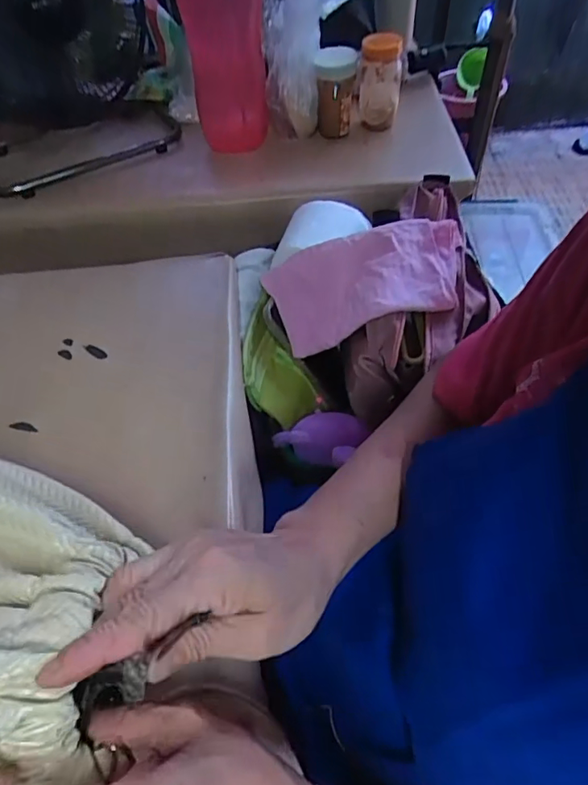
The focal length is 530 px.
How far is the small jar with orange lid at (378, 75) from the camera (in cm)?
77.0
